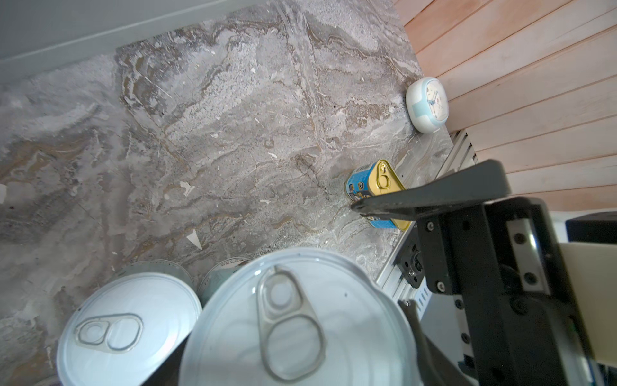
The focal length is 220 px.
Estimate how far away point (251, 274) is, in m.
0.073
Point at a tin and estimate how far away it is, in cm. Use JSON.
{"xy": [373, 180], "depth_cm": 28.9}
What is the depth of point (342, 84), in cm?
34.3
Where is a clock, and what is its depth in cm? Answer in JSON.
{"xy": [425, 99], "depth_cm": 40.2}
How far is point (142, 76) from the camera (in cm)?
20.6
